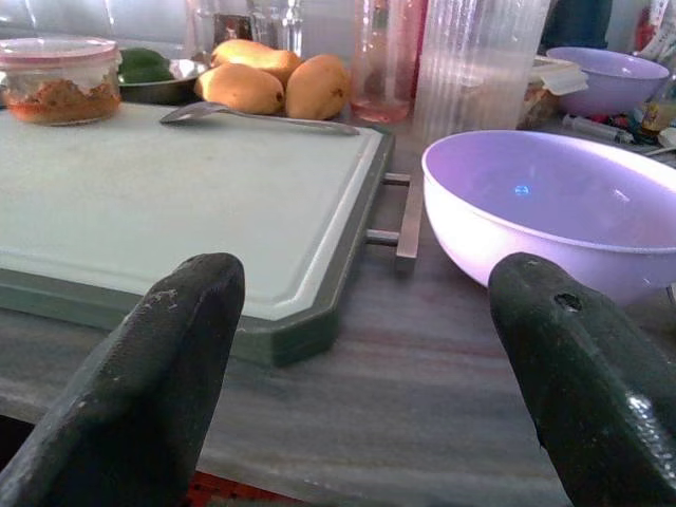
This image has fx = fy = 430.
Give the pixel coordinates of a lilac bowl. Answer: x=560, y=206
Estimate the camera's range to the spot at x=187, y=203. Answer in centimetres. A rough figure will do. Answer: 26 centimeters
